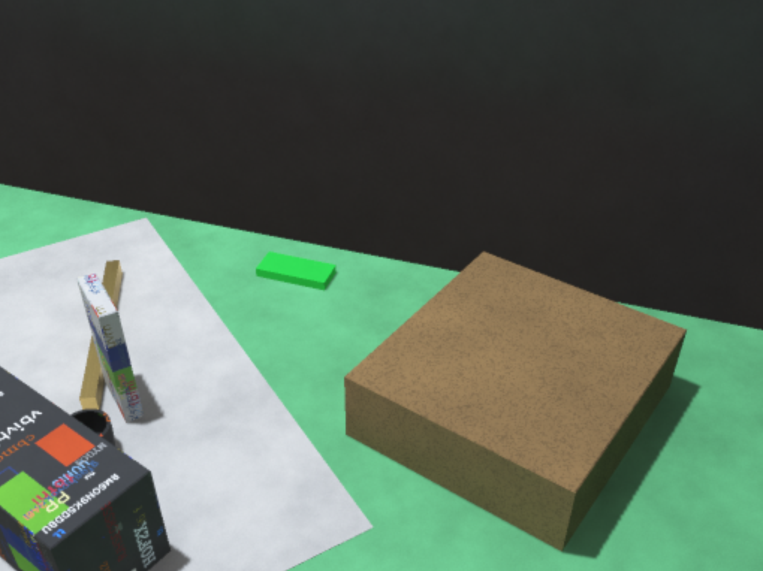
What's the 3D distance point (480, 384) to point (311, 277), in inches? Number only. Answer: 9
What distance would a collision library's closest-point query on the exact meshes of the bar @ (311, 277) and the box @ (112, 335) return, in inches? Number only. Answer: 6
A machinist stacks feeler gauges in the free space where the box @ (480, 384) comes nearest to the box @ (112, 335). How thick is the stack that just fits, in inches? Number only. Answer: 6
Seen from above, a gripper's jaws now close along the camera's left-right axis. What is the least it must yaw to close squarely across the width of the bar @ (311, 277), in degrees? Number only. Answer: 72
